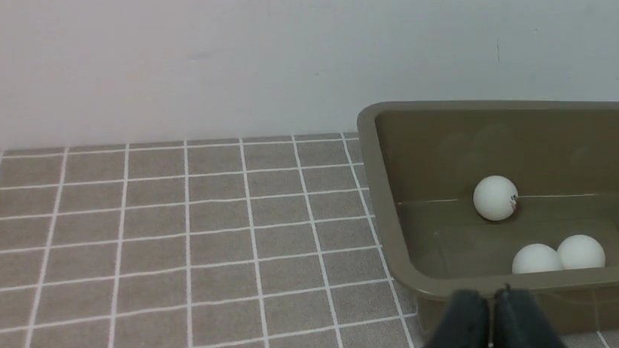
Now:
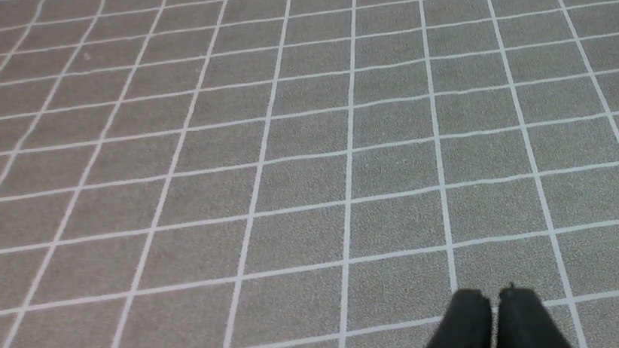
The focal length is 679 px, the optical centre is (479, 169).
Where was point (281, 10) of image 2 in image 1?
[50, 208]
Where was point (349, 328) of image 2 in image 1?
out of view
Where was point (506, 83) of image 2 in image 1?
[256, 294]
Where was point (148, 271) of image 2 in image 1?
out of view
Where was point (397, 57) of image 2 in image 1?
[161, 265]
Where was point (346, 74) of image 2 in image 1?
[111, 281]
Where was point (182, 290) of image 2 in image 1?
out of view
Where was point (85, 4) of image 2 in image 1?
out of view
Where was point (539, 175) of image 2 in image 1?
out of view
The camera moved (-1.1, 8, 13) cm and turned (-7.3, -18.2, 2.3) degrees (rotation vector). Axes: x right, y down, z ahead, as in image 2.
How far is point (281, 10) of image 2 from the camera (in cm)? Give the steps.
Same point in image 1: (50, 208)
Lens distortion: small
With the camera's turn undone = (50, 208) rotated by (7.3, 18.2, -2.3) degrees = (309, 132)
Shift in y = 132 - 10 = 122 px
Pixels from centre = 132 - 169 = -37 px
Depth = (focal length * move down - pixels from centre * move ahead) / shift = (679 * 8 - (-37) * 13) / 122 = (5432 - (-481)) / 122 = 5913 / 122 = 48.5 cm
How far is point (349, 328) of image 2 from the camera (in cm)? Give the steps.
Same point in image 1: out of view, so can't triangulate
Estimated depth ≈ 28.2 cm
